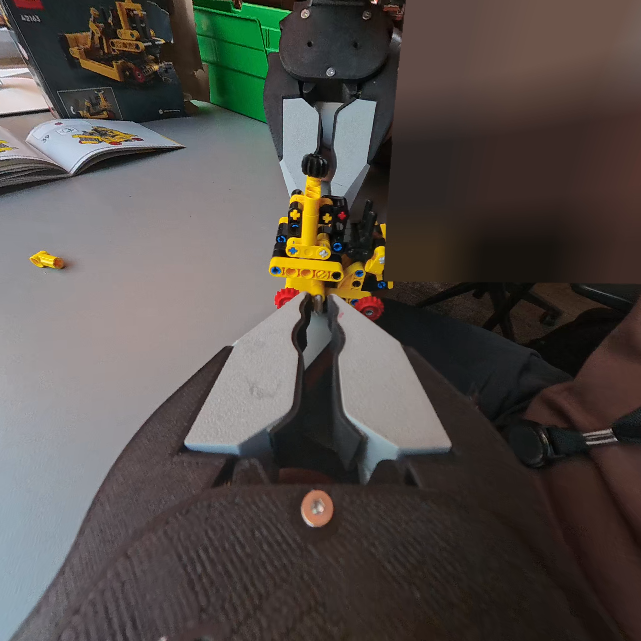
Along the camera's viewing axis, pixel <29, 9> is 0.236 metres out.
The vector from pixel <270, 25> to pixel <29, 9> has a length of 0.394 metres.
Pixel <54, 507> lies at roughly 0.098 metres from the camera.
